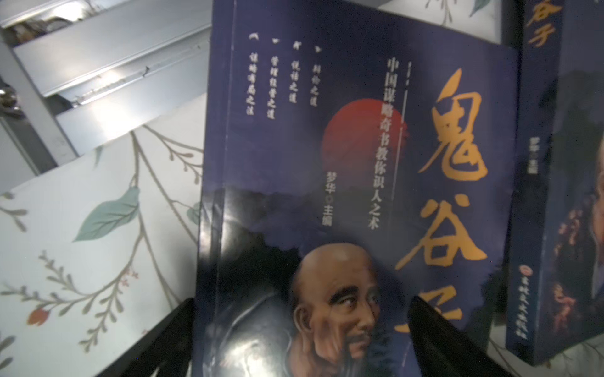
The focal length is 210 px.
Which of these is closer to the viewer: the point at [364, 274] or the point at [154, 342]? the point at [154, 342]
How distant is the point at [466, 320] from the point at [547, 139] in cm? Estimated: 8.7 centimetres.
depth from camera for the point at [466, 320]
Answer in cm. 10.4 centimetres, roughly.
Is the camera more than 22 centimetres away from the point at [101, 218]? No.
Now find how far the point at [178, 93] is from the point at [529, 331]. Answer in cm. About 19.9 centimetres.
